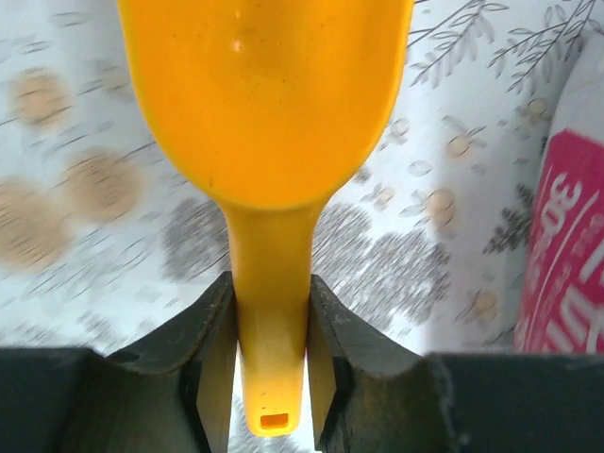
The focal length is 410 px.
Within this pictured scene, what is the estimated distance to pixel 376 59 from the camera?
8.7 cm

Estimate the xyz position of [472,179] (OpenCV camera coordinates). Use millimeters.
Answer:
(72, -20, 176)

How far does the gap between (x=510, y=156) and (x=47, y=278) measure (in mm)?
205

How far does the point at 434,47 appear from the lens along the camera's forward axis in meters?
0.15

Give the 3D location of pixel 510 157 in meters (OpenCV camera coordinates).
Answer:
(0.087, -0.029, 0.174)

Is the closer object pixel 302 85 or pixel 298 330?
pixel 302 85

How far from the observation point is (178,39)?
3.11 inches

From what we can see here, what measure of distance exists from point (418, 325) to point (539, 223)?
7.3 centimetres

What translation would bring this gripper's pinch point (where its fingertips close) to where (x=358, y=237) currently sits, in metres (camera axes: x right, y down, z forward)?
(0.036, -0.016, 0.031)

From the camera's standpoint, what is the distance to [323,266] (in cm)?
18.3

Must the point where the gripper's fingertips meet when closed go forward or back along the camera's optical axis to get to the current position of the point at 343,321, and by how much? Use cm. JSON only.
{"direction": "back", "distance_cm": 5.2}

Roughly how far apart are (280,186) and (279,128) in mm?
13

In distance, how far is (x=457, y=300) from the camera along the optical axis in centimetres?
19.8

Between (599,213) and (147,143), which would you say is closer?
(599,213)

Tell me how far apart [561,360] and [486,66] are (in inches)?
6.02

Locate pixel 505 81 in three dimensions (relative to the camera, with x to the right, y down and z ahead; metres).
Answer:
(0.079, -0.057, 0.163)

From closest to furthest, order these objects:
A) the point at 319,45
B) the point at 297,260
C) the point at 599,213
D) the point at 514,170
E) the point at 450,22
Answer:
1. the point at 319,45
2. the point at 297,260
3. the point at 599,213
4. the point at 450,22
5. the point at 514,170

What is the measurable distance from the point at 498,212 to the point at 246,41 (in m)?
0.14

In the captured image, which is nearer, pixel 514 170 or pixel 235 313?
pixel 235 313

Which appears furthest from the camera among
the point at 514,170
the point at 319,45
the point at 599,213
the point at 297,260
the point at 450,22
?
the point at 514,170

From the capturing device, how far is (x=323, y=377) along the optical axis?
9.2cm

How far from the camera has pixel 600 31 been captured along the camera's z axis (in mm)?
160

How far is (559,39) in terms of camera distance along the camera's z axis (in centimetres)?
16.0

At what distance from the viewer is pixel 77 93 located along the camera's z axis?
0.479ft

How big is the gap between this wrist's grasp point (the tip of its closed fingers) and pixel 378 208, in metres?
0.06

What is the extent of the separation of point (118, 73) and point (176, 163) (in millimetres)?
80

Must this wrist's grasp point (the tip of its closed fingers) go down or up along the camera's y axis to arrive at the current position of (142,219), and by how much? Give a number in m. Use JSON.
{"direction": "up", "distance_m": 0.023}
